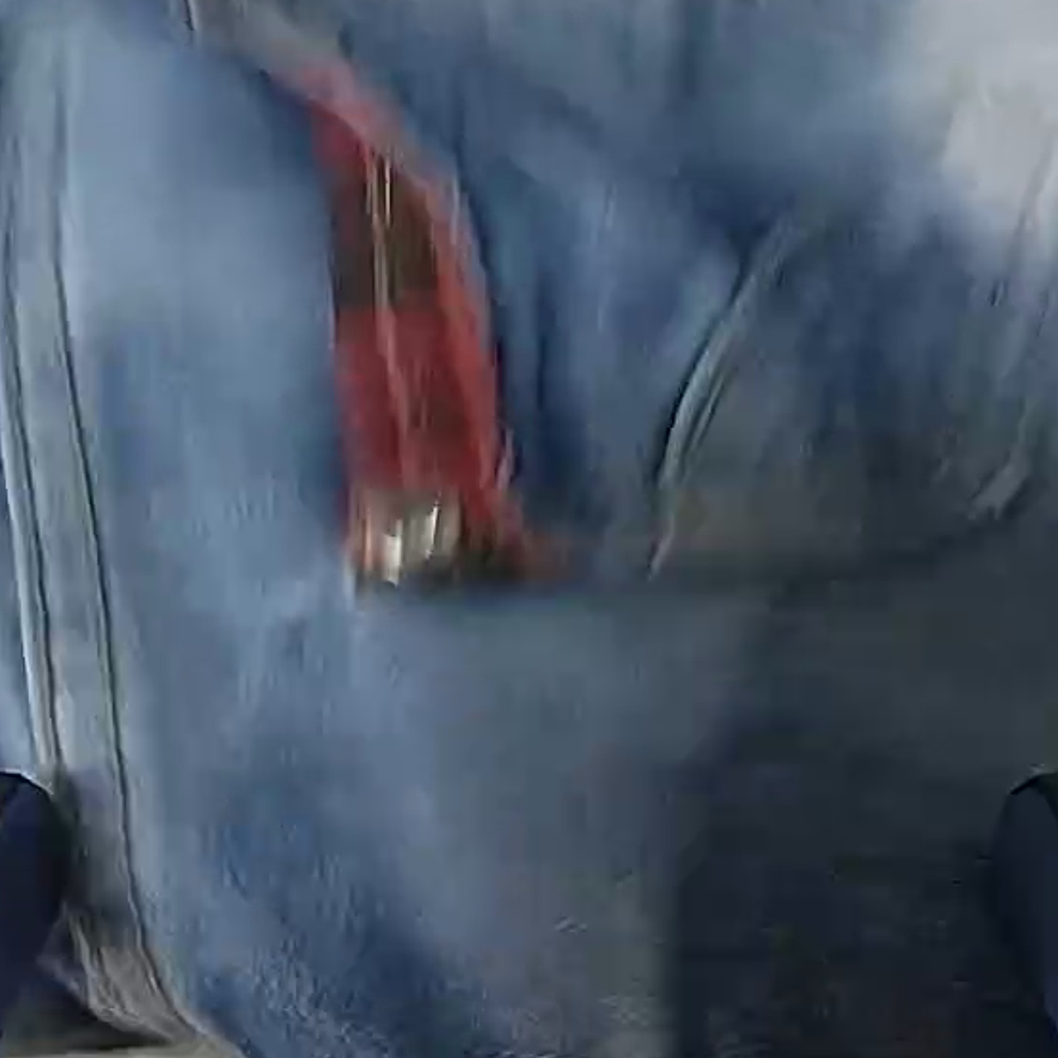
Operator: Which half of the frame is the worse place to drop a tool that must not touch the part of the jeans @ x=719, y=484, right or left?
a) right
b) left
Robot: a
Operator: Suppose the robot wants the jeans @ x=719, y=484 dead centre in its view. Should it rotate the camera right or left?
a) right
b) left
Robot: a
